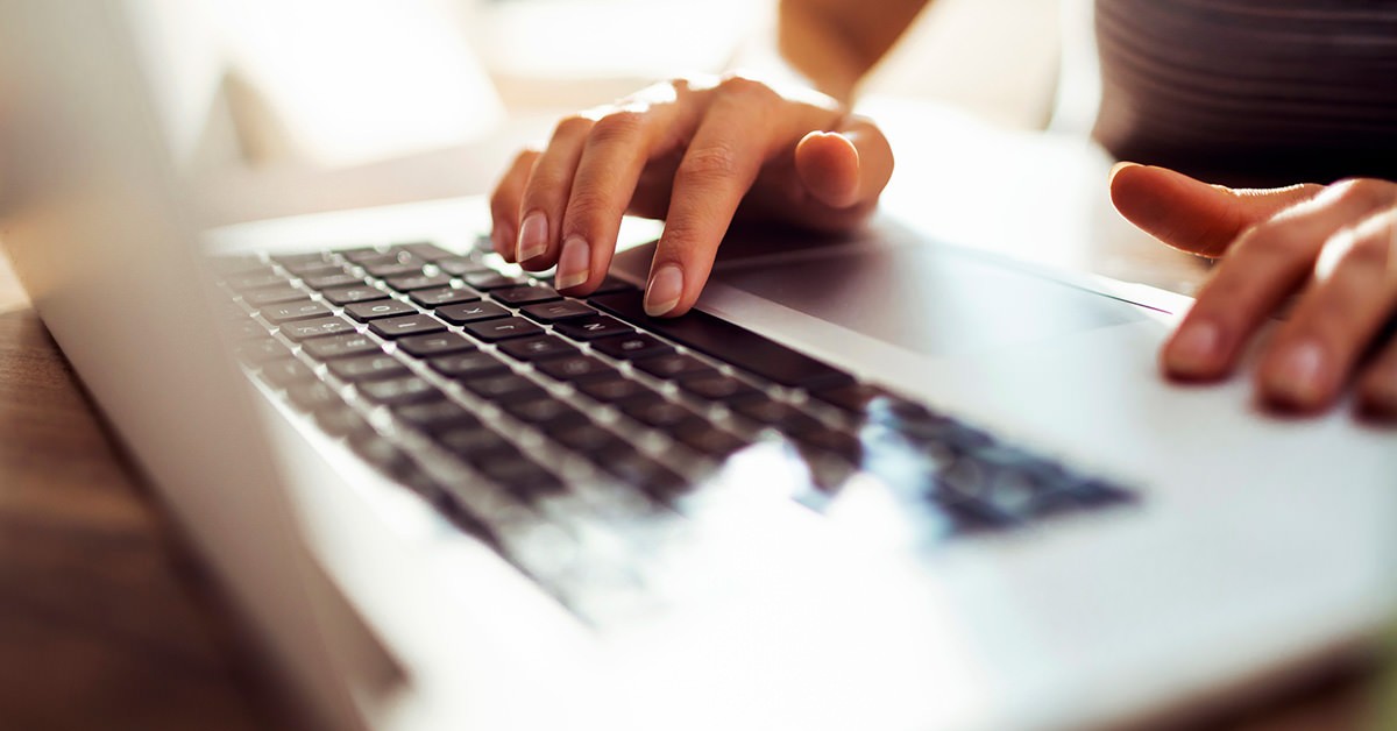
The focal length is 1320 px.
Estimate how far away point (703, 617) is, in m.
0.258
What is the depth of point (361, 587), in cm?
26.8
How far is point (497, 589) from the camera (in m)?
0.267
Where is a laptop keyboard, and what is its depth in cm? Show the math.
Location: (596, 411)
Edge pixels: (233, 327), (1127, 502)
Span in pixels = √((1127 − 233)² + (502 − 327)²) = 911 px
True span ≈ 23.0 cm
Depth = focal length × true span ÷ span in pixels = 1320 × 23.0 ÷ 911 = 33.3 cm
